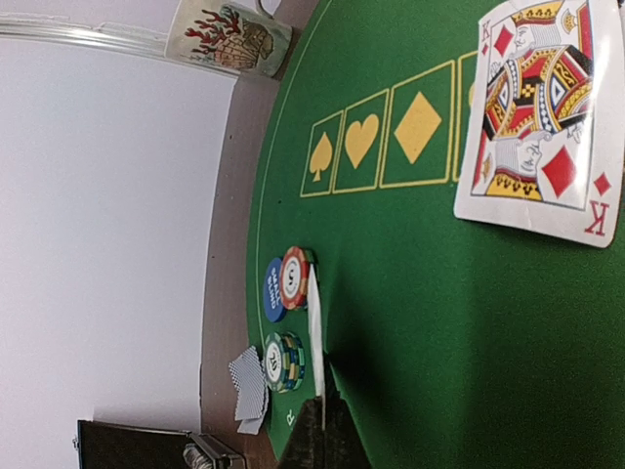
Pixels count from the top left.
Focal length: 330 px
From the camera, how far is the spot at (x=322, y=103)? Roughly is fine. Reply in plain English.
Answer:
Estimated at 23 cm.
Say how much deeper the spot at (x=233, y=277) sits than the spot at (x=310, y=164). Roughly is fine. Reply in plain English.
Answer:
Close to 15 cm.
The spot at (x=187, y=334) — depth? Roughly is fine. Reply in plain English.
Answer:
54 cm from the camera.
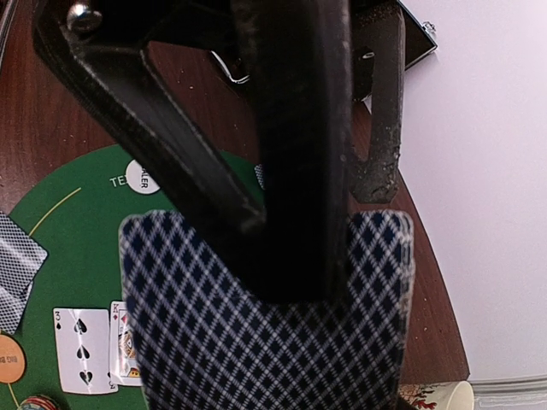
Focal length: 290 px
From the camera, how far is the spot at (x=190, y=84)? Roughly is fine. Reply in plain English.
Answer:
Estimated at 39 cm.
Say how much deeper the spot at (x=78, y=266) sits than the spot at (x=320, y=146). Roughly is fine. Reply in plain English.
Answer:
Close to 20 cm.
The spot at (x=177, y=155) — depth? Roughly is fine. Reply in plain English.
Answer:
5 cm from the camera.
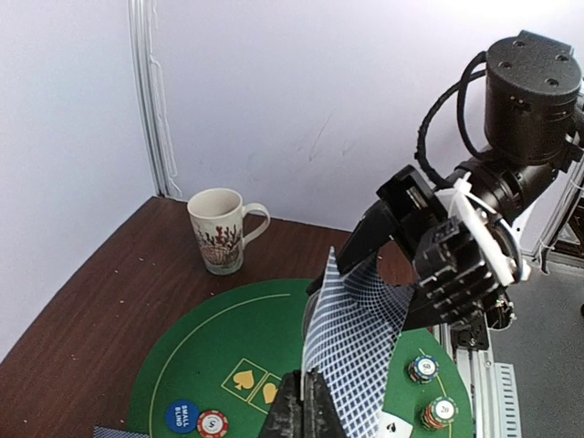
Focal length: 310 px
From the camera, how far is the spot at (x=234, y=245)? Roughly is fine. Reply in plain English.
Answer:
Estimated at 52 cm.
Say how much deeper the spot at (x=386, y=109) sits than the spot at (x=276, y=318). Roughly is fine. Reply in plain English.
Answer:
Close to 7 cm.
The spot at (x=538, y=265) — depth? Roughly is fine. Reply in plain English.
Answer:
59 cm from the camera.
